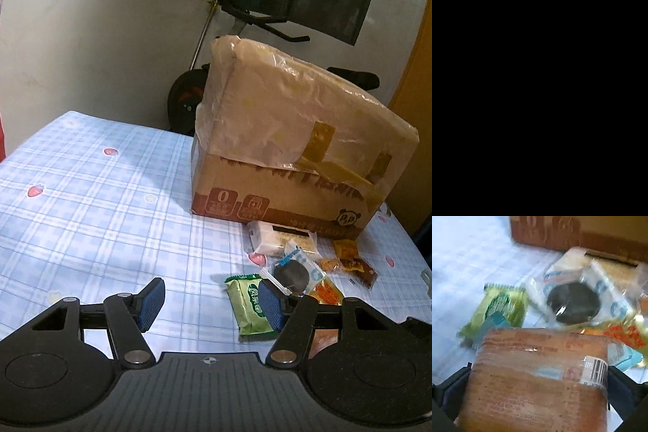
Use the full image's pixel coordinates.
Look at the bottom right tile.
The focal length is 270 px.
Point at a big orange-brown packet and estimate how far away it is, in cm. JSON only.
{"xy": [536, 384], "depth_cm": 11.5}
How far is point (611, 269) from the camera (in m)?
0.263
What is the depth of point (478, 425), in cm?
10.6
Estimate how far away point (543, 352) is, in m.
0.129
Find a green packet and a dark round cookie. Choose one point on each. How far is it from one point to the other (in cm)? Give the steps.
Green packet: at (499, 308), depth: about 23.1 cm
Dark round cookie: at (573, 301), depth: about 23.1 cm
Offset in the image plane: about 6.4 cm
Depth offset = 23.1 - 23.1 = 0.0 cm
Total distance = sqrt(offset in the image plane^2 + depth offset^2) = sqrt(6.4^2 + 0.0^2) = 6.4 cm
